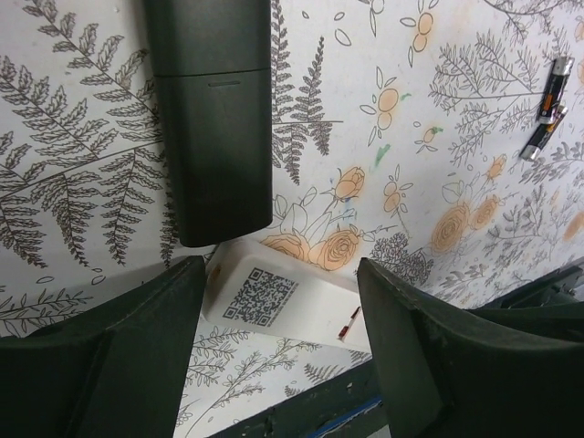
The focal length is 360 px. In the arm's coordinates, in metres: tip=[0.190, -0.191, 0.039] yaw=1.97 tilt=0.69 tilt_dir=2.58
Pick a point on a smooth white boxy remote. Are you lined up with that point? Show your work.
Smooth white boxy remote: at (262, 291)
Spot straight below the gripper: (278, 262)
Offset right in the picture ~ -0.008 m
Offset up in the picture ~ -0.012 m
Picture right, in the arm's axes = (cos(yaw), sin(yaw)) = (cos(1.97), sin(1.97)) = (-0.389, 0.921)
Picture up, in the arm's axes = (-sin(yaw), cos(yaw)) = (-0.921, -0.389)
Move = offset right * picture right + offset up * picture up = -0.008 * (-0.389, 0.921) + (-0.012) * (-0.921, -0.389) = (0.014, -0.003) m
Target = tip + move = (0.190, -0.191) + (0.014, -0.003) = (0.204, -0.194) m
Distance to move = sqrt(0.014**2 + (-0.003)**2) = 0.014 m
Lined up (within 0.02 m)? 0.014 < 0.02, so yes
